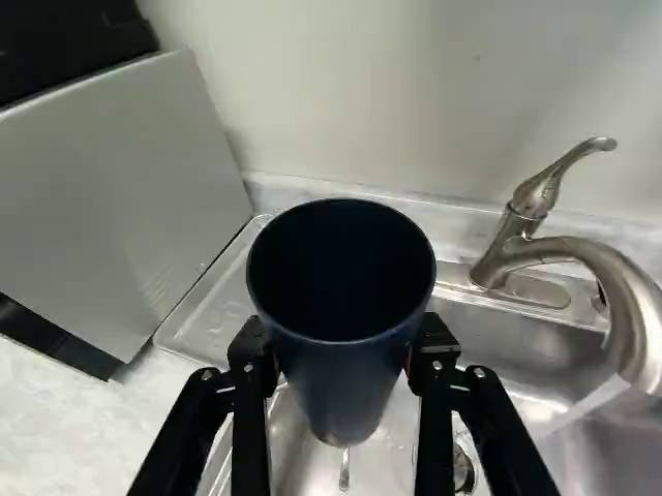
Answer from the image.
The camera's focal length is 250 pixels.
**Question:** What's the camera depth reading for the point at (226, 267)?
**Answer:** About 18.7 in from the camera.

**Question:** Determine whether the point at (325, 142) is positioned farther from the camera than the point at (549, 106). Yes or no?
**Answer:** Yes

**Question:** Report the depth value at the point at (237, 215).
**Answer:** Roughly 19.6 in.

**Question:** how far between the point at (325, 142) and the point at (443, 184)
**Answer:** That's roughly 8.9 in.

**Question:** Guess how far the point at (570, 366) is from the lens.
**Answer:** Looks like 16.7 in.

